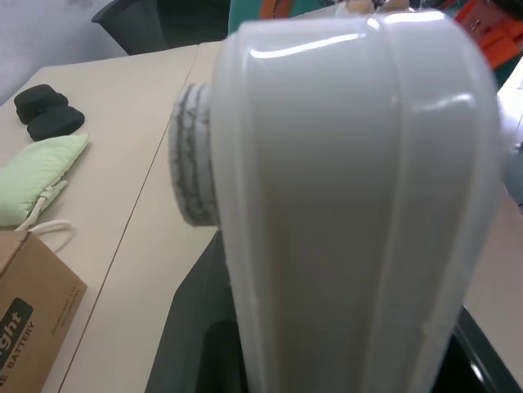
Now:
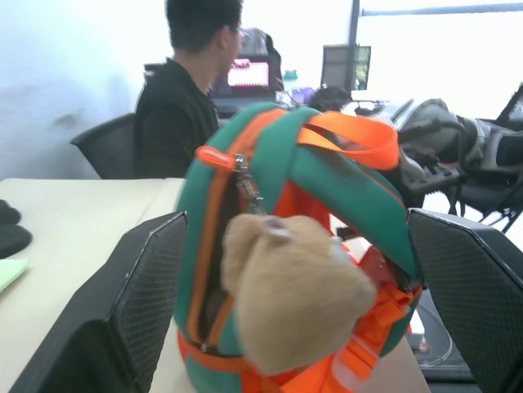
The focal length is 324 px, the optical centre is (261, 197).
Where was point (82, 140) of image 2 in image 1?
[103, 16]
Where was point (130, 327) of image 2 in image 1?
on the gripper
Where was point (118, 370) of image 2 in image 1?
on the gripper
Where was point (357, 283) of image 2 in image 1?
moved
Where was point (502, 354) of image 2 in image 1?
on the gripper
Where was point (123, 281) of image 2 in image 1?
on the gripper
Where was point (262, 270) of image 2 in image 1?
moved
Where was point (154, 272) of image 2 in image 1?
on the gripper
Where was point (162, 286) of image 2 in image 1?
on the gripper
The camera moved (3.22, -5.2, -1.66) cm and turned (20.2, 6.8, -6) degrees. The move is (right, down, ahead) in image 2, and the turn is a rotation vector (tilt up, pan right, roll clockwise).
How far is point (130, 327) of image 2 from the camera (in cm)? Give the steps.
Match in image 1: it moves with the camera, so can't triangulate
Depth ≈ 6.2 cm
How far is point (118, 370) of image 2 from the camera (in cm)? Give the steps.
Match in image 1: it moves with the camera, so can't triangulate
Depth ≈ 6.1 cm
